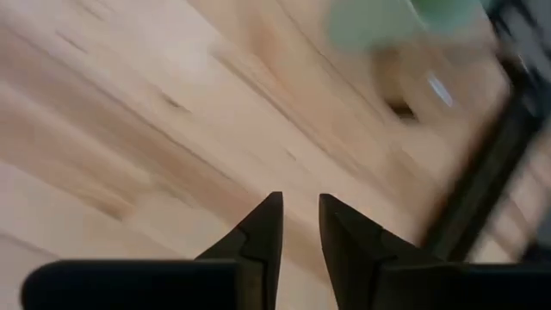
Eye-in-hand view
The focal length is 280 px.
Where along the depth axis is the spot at (269,15), counting from the camera? Use cm. A rough figure will do.
Answer: 25 centimetres
What's the depth to the spot at (365,52)? Use cm. A rough figure will do.
Answer: 29 centimetres
The spot at (228,84) or the spot at (479,154): which one is nearer the camera?
Answer: The spot at (228,84)
